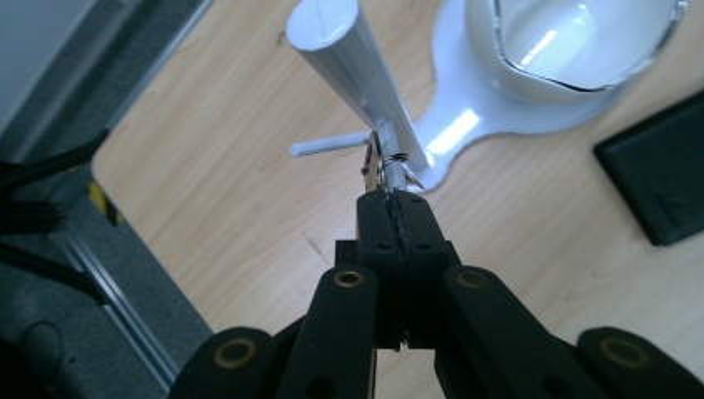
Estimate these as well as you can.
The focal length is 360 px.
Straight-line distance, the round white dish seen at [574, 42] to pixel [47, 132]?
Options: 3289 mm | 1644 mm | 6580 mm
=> 1644 mm
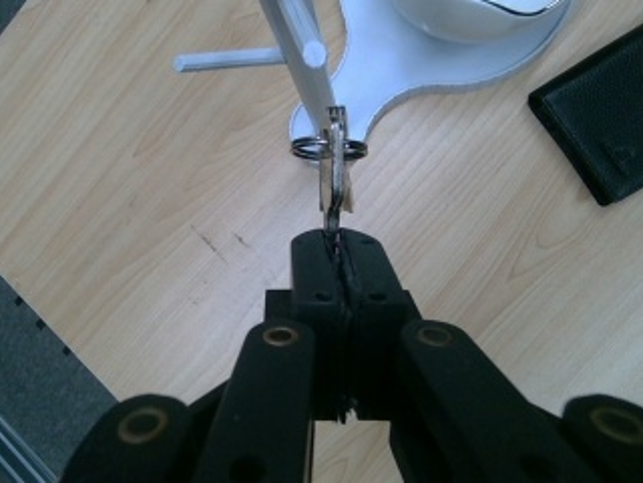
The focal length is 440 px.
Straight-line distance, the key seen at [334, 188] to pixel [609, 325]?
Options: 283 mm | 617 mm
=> 283 mm
